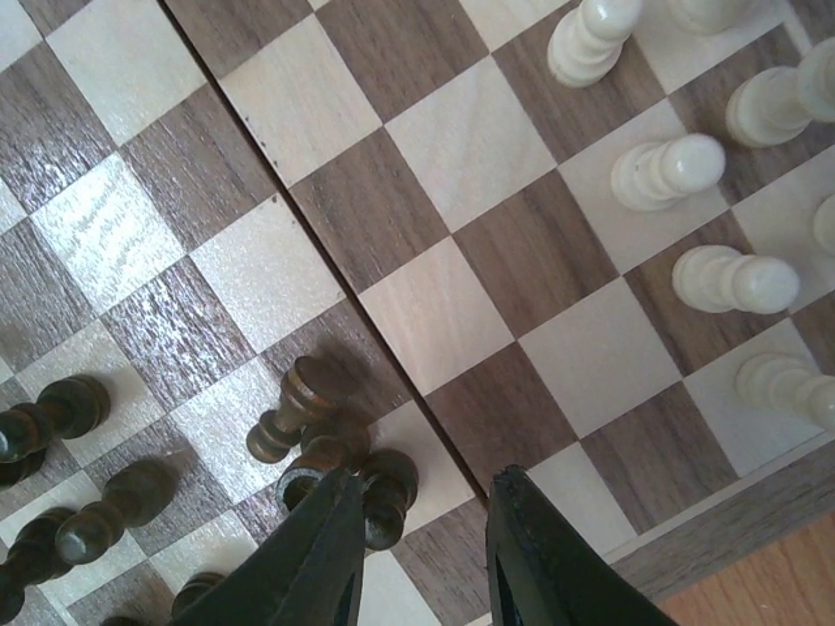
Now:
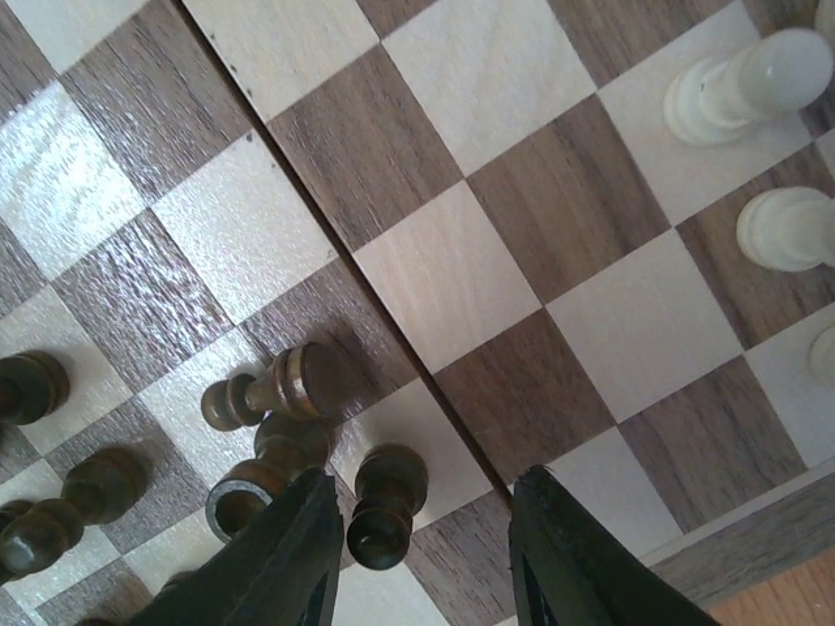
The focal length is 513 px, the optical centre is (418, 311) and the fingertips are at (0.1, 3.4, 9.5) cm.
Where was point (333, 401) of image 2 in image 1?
[341, 417]
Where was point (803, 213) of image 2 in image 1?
[718, 267]
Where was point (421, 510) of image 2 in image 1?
[413, 506]
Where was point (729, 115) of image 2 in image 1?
[657, 191]
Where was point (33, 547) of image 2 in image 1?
[85, 541]
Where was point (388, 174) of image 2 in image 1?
[388, 230]
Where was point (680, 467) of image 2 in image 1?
[633, 477]
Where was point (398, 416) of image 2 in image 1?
[395, 430]
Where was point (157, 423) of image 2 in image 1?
[185, 438]
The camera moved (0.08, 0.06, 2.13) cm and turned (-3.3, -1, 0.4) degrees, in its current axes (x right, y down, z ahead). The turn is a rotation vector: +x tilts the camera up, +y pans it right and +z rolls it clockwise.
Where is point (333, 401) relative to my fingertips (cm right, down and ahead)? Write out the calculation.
Same point in image 1: (341, 417)
Lens distortion: small
Corrected for the turn = (341, 417) rotated by (3.3, 1, -0.4) degrees = (351, 387)
Shift in x = 351 - 333 = 18 px
Pixels from centre = 351 - 418 = -67 px
Depth = (focal length * move right - pixels from centre * move ahead) / shift = (513 * 0.08 - (-67) * 2.13) / 18 = (41.04 - (-142.71)) / 18 = 183.75 / 18 = 10.2 cm
Right of the camera = (x - centre x) * depth / focal length = (333 - 418) * 10.2 / 513 = -1.7 cm
Down from the camera = (y - centre y) * depth / focal length = (401 - 311) * 10.2 / 513 = 1.8 cm
From the fingertips = (right, down, depth) - fingertips = (-1.7, 1.8, 10.2) - (0.1, 3.4, 9.5) = (-1.8, -1.6, 0.7) cm
Between the fingers? maybe
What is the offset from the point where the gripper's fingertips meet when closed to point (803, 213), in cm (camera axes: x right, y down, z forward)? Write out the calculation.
Same point in image 1: (718, 267)
Lens distortion: small
Corrected for the turn = (718, 267) rotated by (3.3, 1, -0.4) degrees = (732, 234)
Shift in x = 732 - 803 = -71 px
Pixels from centre = 732 - 418 = 314 px
Depth = (focal length * move right - pixels from centre * move ahead) / shift = (513 * 0.08 - 314 * 2.13) / (-71) = (41.04 - 668.82) / (-71) = -627.78 / (-71) = 8.8 cm
Right of the camera = (x - centre x) * depth / focal length = (803 - 418) * 8.8 / 513 = 6.6 cm
Down from the camera = (y - centre y) * depth / focal length = (213 - 311) * 8.8 / 513 = -1.7 cm
From the fingertips = (right, down, depth) - fingertips = (6.6, -1.7, 8.8) - (0.1, 3.4, 9.5) = (6.5, -5.1, -0.7) cm
Between the fingers? no
